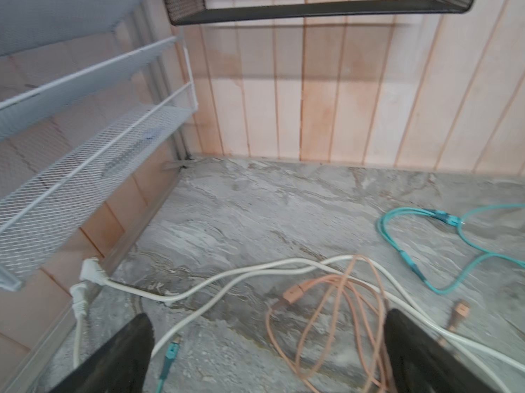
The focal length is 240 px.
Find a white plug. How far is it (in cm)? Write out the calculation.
Pixel: (92, 273)
Endpoints: (81, 267), (107, 274)
Size in the image = √((107 − 81)² + (274 − 267)²) = 27 px
Real size ≈ 4.0 cm
Depth = focal length × real size ÷ size in the image = 240 × 4.0 ÷ 27 = 35.6 cm
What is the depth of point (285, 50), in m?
0.426
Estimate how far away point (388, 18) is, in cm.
37.1
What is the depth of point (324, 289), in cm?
30.4
